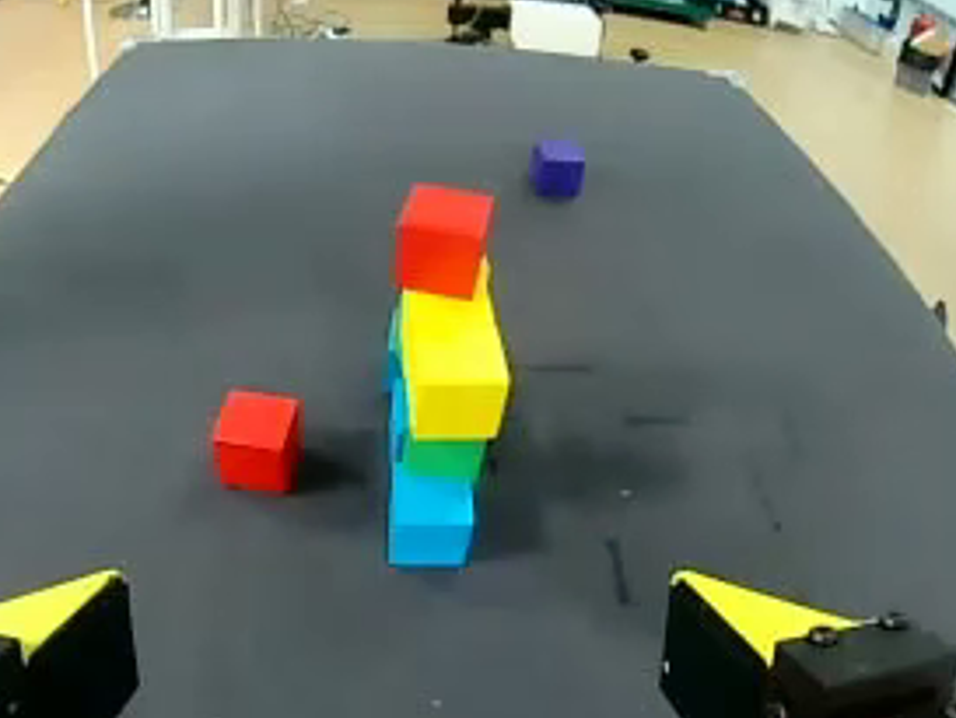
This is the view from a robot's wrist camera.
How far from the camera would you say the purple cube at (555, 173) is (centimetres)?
About 50.9cm from the camera.
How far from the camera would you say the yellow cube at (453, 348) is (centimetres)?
About 25.3cm from the camera.
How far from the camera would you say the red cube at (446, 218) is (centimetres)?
About 26.2cm from the camera.
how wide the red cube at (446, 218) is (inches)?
That'd be about 1.3in.
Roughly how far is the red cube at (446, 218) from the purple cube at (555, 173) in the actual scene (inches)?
~10.6in
